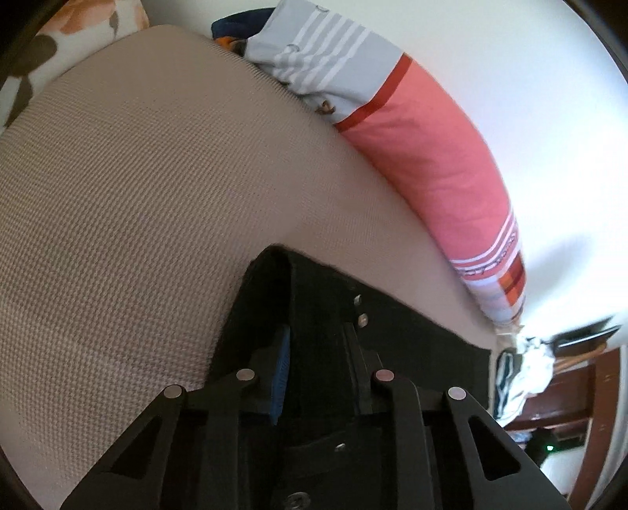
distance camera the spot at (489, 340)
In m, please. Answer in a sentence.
The spot at (489, 340) lies at roughly 0.641 m from the camera.
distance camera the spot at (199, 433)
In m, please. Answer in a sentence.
The spot at (199, 433) lies at roughly 0.061 m from the camera.
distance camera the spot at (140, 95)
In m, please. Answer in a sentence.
The spot at (140, 95) lies at roughly 0.113 m from the camera.
